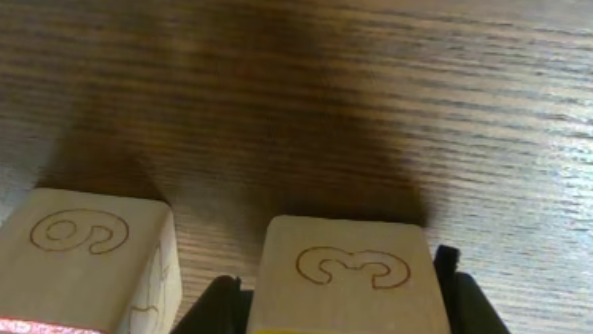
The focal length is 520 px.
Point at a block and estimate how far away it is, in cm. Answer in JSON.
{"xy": [347, 323], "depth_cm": 7.6}
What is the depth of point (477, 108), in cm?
8.7
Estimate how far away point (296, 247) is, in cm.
9.2
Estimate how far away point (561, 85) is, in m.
0.084
